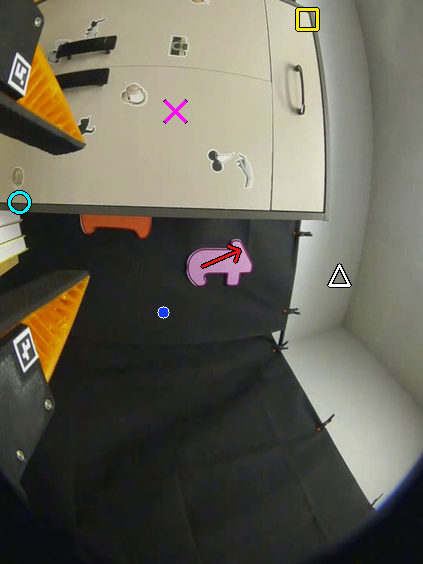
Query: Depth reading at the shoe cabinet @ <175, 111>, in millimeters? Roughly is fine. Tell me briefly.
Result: It's about 333 millimetres away.
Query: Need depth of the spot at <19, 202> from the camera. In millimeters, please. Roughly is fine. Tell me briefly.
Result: About 337 millimetres from the camera.
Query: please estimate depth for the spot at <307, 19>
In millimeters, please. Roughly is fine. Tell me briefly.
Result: Roughly 295 millimetres from the viewpoint.
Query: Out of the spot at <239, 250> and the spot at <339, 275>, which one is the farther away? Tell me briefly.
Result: Farther: the spot at <339, 275>
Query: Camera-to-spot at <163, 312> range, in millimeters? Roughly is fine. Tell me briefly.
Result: It's roughly 945 millimetres from the lens.
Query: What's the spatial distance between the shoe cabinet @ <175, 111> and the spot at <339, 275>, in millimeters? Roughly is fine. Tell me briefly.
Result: Close to 1837 millimetres.
